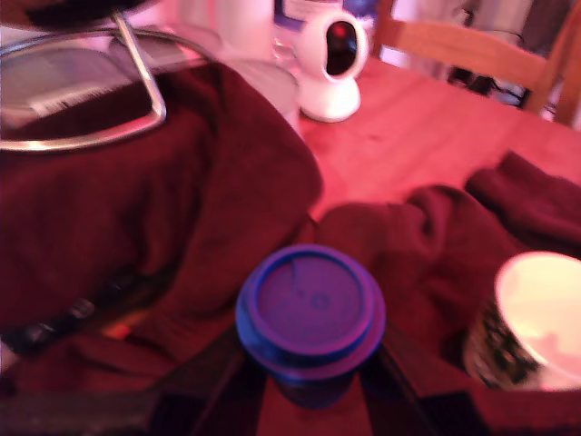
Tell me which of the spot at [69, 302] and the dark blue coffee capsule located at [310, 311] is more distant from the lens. The spot at [69, 302]
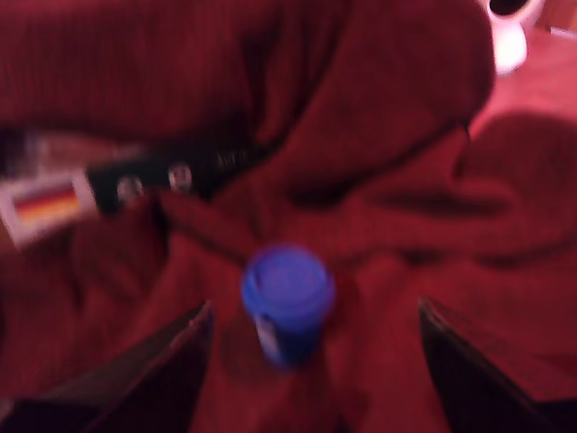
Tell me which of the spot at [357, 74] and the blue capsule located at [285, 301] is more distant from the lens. The spot at [357, 74]
